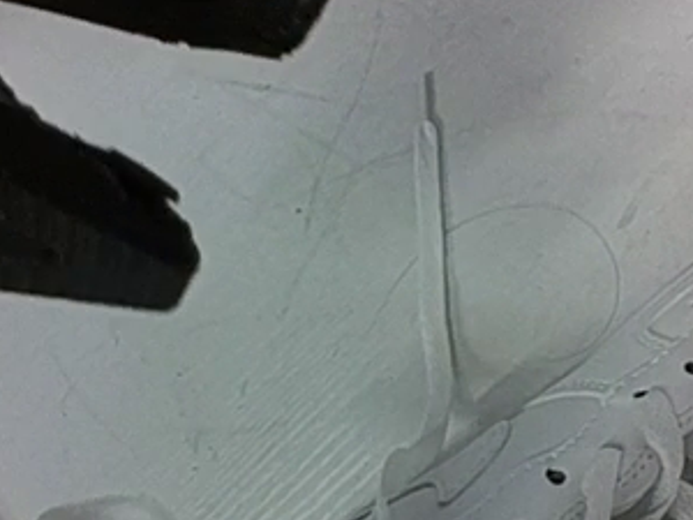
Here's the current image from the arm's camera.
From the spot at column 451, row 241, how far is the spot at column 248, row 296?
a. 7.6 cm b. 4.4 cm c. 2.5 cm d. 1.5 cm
a
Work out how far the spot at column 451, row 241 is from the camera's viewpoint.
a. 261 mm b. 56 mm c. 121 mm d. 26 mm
a
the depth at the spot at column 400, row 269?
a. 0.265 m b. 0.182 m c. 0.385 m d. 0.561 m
a
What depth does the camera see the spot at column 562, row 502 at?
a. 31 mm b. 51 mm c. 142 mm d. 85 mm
c
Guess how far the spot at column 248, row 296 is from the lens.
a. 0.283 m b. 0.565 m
a
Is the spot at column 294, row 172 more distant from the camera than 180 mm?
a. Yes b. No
a
